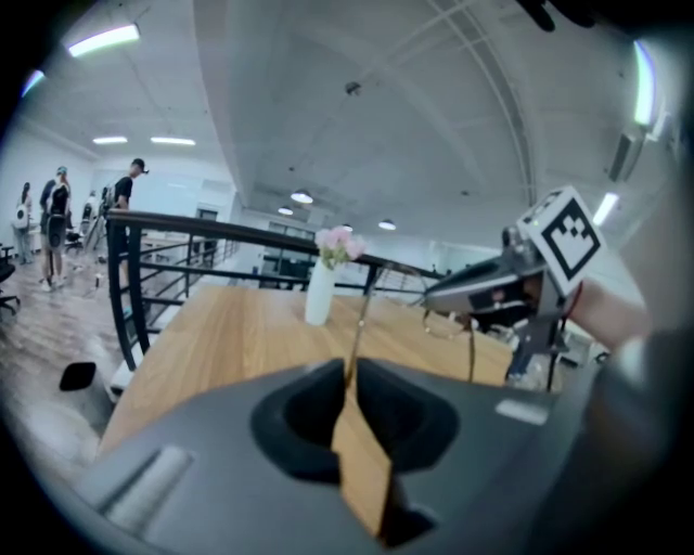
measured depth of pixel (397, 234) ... 20.0 feet
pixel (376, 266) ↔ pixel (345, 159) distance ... 11.6 feet
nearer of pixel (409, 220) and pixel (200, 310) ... Pixel (200, 310)
